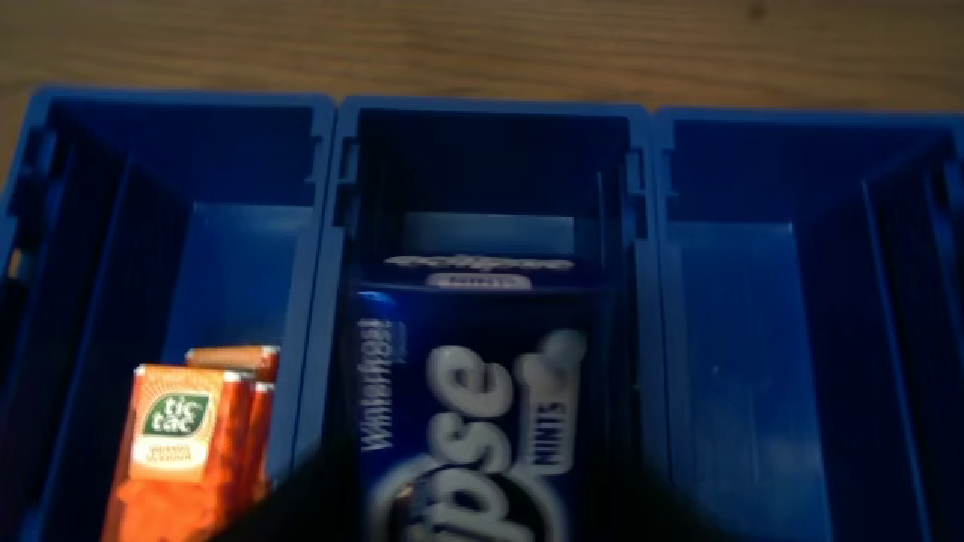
To reach the orange candy pack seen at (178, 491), what x, y, z offset in centimetres should be added to the fingertip position? Axes are the camera's: x right, y down, z forward.
=> (-9.9, 4.0, 6.1)
